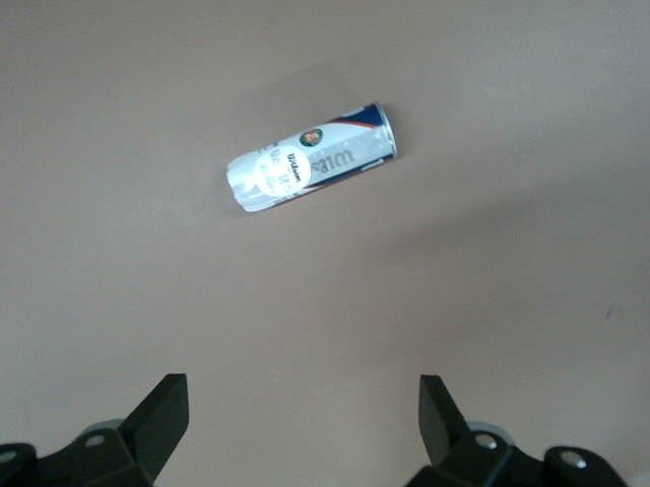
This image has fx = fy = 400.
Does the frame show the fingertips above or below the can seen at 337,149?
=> below
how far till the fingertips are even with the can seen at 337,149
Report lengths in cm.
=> about 32.7 cm
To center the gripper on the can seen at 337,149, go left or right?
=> right
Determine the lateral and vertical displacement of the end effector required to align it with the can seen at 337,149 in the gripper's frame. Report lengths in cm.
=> right by 2.1 cm, up by 15.3 cm
